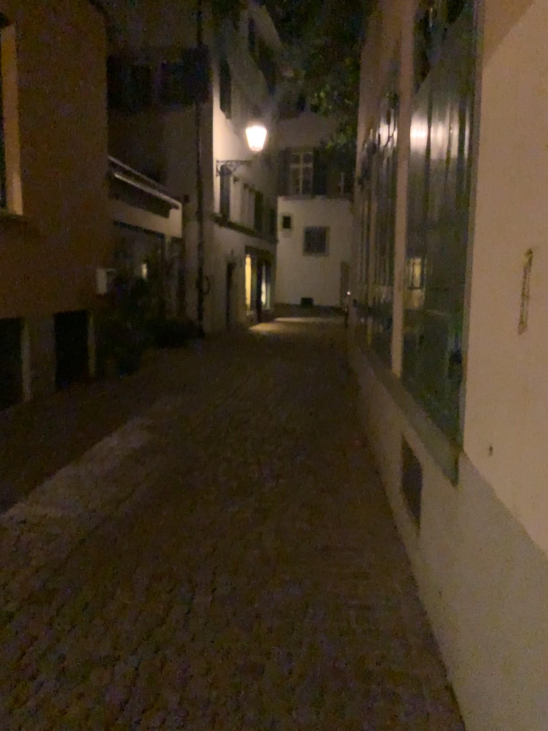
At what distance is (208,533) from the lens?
11.9 ft

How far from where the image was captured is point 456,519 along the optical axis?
2.21 metres

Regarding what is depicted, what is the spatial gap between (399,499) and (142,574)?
1.45m

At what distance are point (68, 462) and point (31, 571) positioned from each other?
1.72 metres

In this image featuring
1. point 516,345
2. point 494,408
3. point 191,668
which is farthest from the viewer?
point 191,668

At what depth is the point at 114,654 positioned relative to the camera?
2512 mm

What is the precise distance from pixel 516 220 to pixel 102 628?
7.66 feet

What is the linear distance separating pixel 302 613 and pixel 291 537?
31.9 inches

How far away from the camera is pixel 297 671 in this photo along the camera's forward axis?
237 centimetres

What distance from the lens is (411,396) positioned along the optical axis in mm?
3188

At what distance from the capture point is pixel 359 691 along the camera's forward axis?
2.25 meters

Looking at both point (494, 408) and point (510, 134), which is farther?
point (494, 408)

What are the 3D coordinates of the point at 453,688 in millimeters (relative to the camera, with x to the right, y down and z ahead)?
(636, 1161, 2166)

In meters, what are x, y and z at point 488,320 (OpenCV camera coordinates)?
(0.65, -0.11, 1.85)

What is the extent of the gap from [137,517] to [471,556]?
2.44 metres

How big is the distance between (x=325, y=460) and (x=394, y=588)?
6.75ft

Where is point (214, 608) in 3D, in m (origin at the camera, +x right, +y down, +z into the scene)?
(-0.27, 1.14, 2.81)

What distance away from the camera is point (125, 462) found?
4914 millimetres

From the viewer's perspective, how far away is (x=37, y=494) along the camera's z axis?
4.22 meters

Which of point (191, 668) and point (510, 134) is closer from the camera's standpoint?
point (510, 134)

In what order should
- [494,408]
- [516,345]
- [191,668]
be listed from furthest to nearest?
[191,668] > [494,408] > [516,345]

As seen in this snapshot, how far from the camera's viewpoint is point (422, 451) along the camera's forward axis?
2.95 m

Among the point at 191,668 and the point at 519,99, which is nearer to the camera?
the point at 519,99
